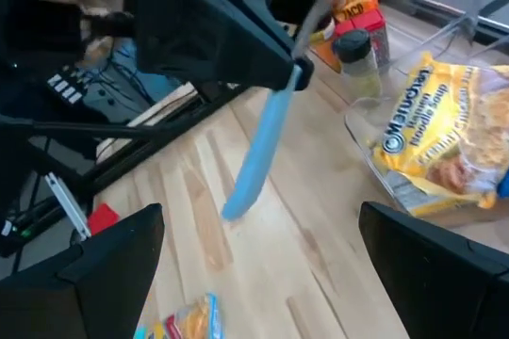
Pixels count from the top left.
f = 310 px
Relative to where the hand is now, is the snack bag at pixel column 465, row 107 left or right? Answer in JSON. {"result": "right"}
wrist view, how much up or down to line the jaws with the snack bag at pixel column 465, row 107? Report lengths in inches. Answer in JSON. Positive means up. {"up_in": 0.3}
